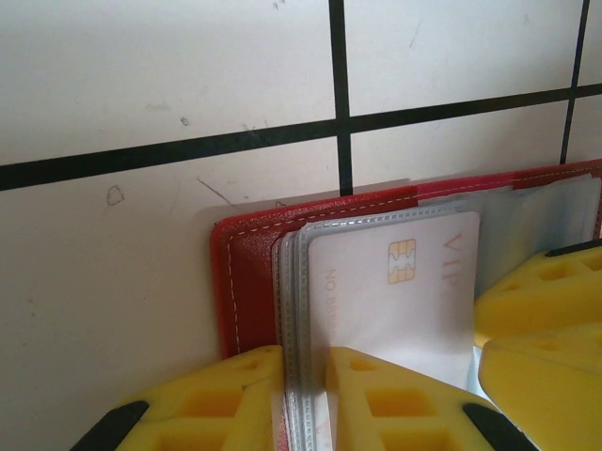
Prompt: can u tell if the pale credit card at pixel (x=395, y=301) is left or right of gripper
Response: right

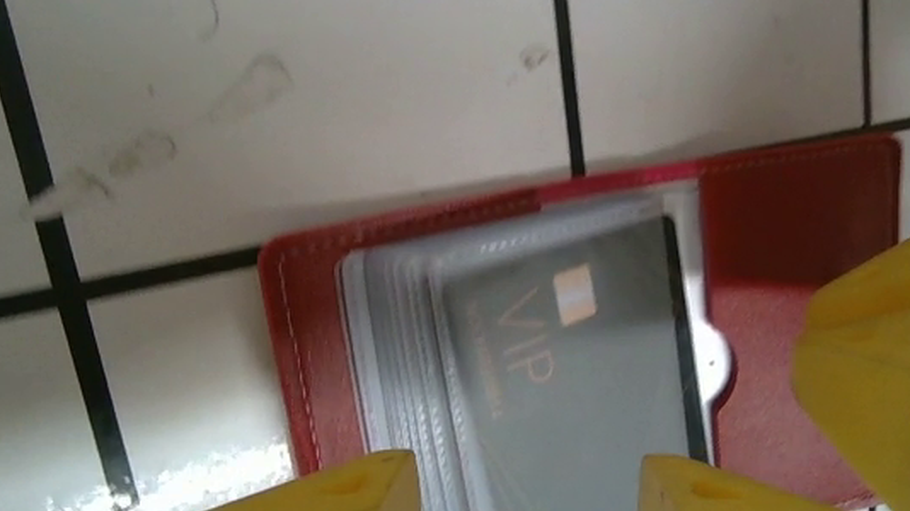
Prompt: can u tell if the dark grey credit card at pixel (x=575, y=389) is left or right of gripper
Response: right

